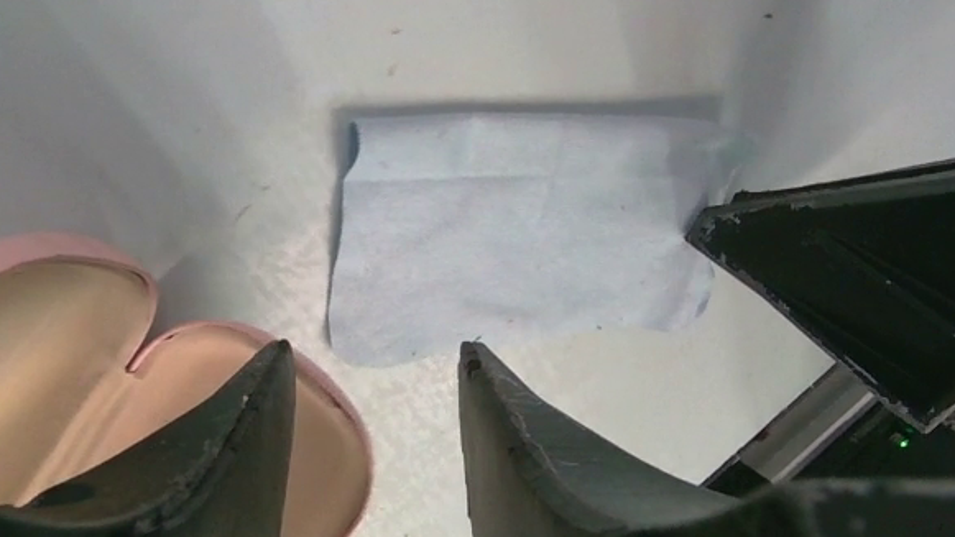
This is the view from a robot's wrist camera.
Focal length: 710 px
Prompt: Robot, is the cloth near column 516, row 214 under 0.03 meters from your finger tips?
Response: no

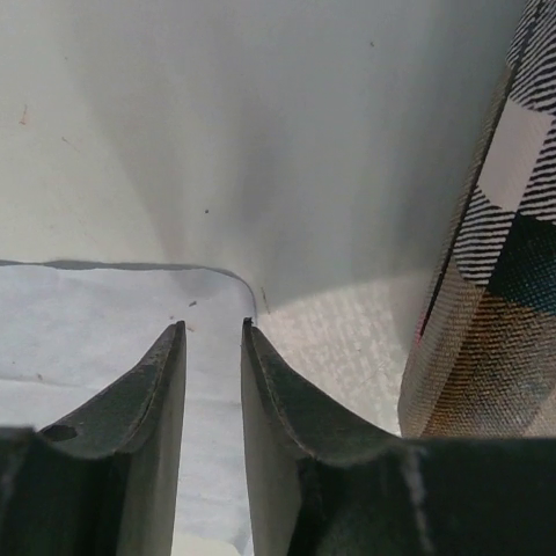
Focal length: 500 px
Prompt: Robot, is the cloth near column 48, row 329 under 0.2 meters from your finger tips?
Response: yes

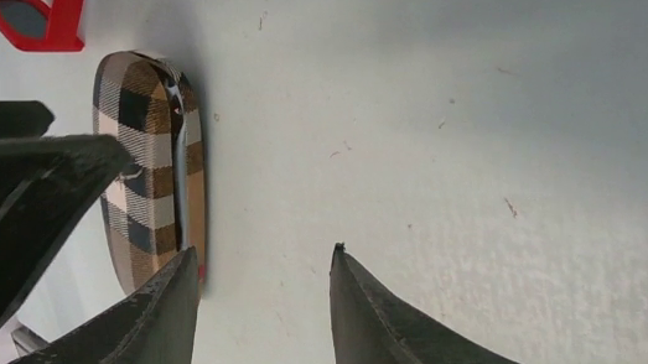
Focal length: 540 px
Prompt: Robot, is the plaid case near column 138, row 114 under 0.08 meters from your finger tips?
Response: no

